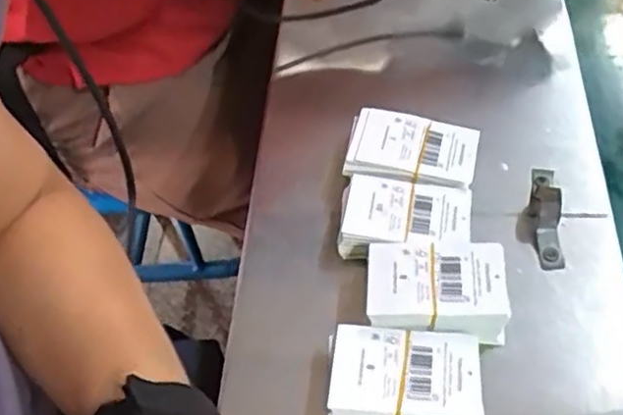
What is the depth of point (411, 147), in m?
0.460
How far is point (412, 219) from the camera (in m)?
0.429
